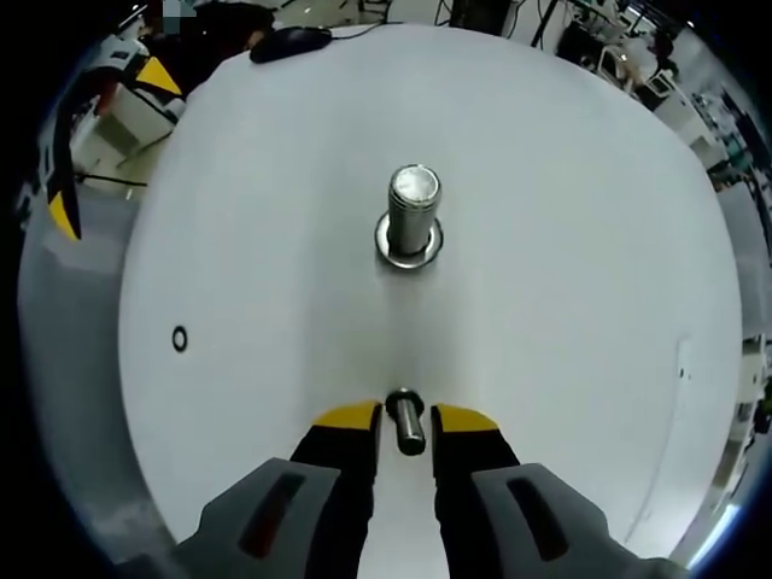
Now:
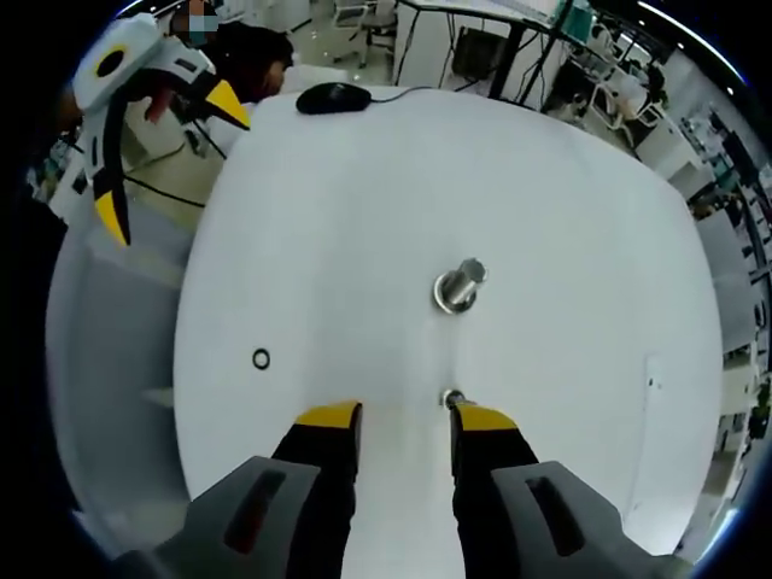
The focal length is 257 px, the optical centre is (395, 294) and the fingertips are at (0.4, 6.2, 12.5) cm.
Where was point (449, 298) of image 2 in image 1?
[402, 249]
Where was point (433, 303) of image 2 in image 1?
[379, 255]
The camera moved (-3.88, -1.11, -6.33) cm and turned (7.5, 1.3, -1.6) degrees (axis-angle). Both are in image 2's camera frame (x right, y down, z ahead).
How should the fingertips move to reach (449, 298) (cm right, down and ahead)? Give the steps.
Same point in image 1: (402, 249)
Lens distortion: small
Without the rotation = (402, 249) rotated by (-7.5, -1.3, 1.6) degrees = (397, 283)
Shift in x = 397 - 449 = -52 px
Pixels from centre = 397 - 395 = 2 px
Depth = (focal length * move right - pixels from centre * move ahead) / shift = (257 * (-3.88) - 2 * (-6.33)) / (-52) = (-997.16 - (-12.66)) / (-52) = -984.5 / (-52) = 18.9 cm
Right of the camera = (x - centre x) * depth / focal length = (449 - 395) * 18.9 / 257 = 4.0 cm
Down from the camera = (y - centre y) * depth / focal length = (298 - 294) * 18.9 / 257 = 0.3 cm
Offset = (right, down, depth) - fingertips = (4.0, 0.3, 18.9) - (0.4, 6.2, 12.5) = (3.6, -5.9, 6.4) cm
Between the fingers? no
